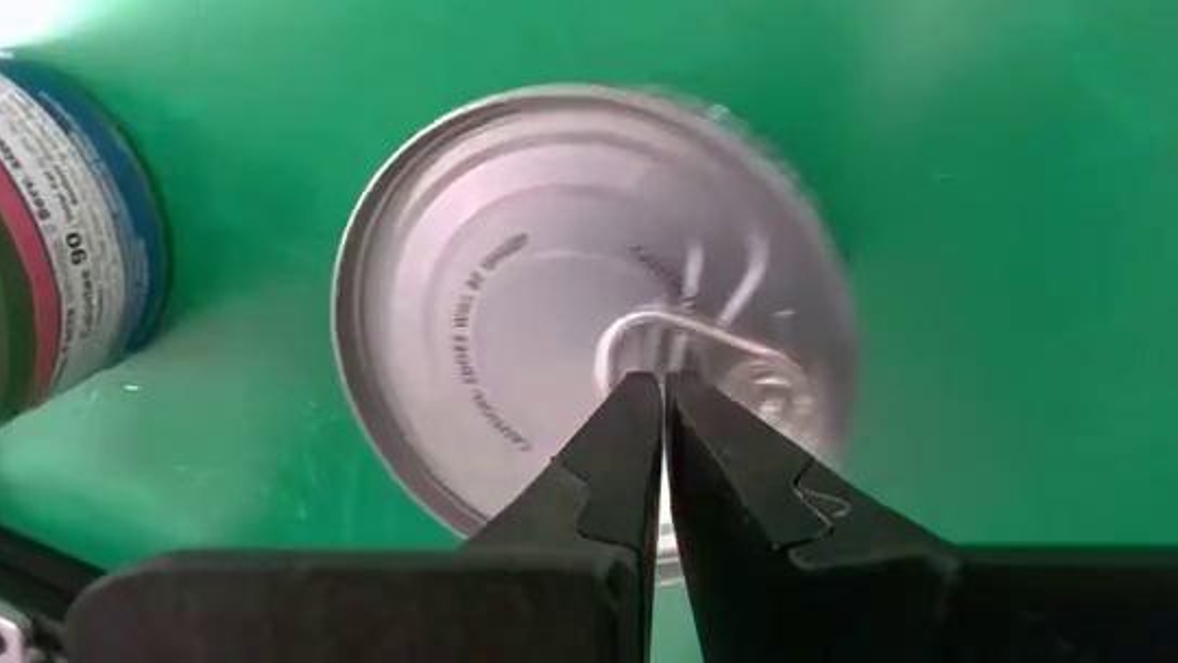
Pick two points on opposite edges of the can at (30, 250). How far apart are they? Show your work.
Physical span: about 7.4 cm
Edge pixels: (30, 64), (30, 408)
Span in the image = 408 - 64 = 344 px
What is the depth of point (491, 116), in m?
0.12
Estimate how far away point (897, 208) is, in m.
0.12
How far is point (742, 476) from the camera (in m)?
0.07
